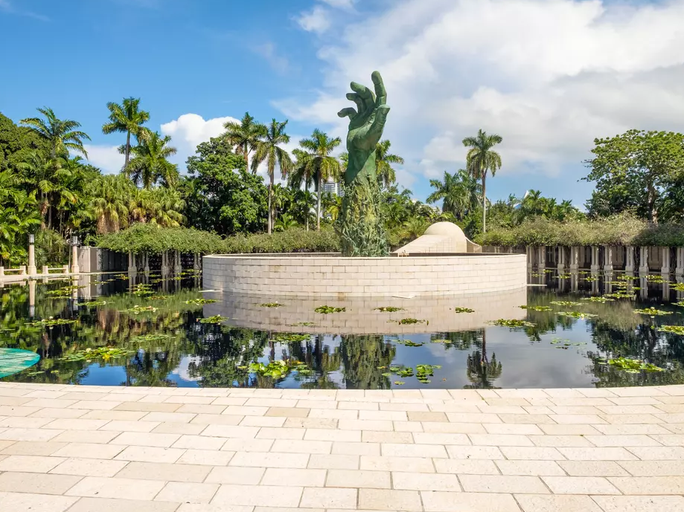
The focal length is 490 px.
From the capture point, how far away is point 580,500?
3739 mm

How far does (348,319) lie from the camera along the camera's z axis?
13253 millimetres

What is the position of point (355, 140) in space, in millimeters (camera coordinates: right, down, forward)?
(568, -4823, 20473)

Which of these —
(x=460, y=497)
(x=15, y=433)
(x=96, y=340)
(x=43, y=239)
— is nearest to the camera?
(x=460, y=497)

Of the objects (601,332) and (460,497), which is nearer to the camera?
(460,497)

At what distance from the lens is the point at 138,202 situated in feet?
133

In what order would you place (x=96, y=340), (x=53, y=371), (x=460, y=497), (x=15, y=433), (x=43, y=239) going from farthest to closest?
(x=43, y=239) > (x=96, y=340) > (x=53, y=371) > (x=15, y=433) > (x=460, y=497)

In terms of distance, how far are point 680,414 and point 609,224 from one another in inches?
1396

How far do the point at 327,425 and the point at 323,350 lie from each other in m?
4.25

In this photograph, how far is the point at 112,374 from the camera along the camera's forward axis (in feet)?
26.3

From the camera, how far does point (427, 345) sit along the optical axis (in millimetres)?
9881

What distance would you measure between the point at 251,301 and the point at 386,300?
4.81m

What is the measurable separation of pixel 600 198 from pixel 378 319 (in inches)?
1644

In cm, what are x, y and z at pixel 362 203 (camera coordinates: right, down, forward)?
(90, -222, 2090)

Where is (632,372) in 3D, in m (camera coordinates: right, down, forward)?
(4.64, 1.87, 7.74)

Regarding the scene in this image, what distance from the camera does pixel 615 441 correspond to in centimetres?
482

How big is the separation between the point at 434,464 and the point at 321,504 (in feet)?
3.90

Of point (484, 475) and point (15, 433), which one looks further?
point (15, 433)

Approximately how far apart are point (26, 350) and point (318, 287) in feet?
32.4

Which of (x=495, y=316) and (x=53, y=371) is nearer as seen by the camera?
(x=53, y=371)

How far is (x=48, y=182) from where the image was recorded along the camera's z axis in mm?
36571

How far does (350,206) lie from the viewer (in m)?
21.0

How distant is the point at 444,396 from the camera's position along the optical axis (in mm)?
6360
